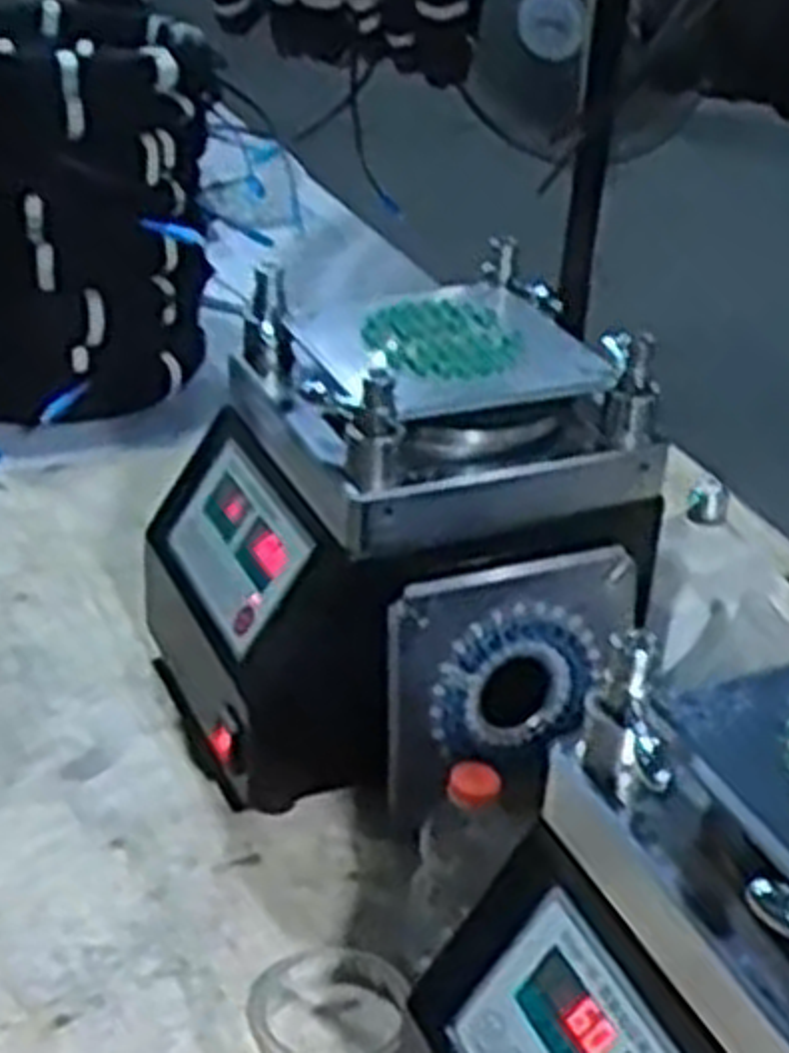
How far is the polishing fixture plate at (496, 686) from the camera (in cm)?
96.6
